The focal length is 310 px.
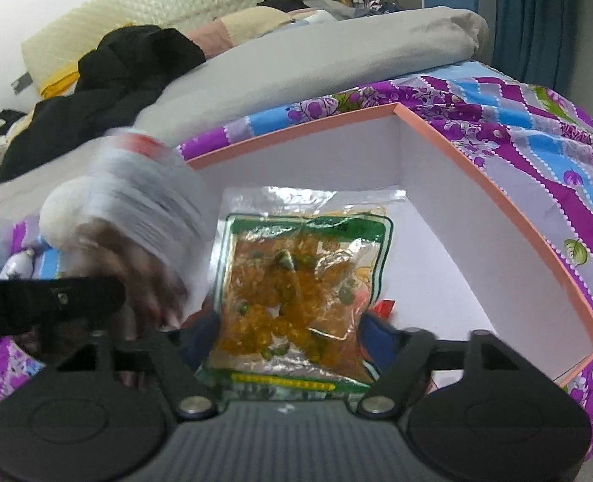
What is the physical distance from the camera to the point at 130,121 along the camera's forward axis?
22.99 inches

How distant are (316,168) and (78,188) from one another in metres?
0.339

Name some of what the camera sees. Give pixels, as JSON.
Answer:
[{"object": "green-edged orange snack pouch", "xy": [304, 282]}]

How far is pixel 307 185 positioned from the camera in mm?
359

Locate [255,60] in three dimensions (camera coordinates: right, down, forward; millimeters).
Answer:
(-94, -426, 643)

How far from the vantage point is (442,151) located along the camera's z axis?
25.5 centimetres

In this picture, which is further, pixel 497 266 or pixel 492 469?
pixel 497 266

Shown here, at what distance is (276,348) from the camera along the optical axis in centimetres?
12.9

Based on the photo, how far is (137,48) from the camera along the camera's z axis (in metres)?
0.636

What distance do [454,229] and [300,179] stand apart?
0.580 feet

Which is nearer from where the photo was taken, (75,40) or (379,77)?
(379,77)

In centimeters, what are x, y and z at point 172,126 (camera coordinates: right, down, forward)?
(-21.9, -20.5, 49.7)

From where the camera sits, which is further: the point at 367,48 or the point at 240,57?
the point at 240,57

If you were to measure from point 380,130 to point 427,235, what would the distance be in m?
0.128

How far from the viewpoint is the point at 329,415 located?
5.3cm

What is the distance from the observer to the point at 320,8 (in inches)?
36.90

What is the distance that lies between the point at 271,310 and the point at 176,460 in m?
0.098

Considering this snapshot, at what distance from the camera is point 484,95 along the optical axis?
480 mm
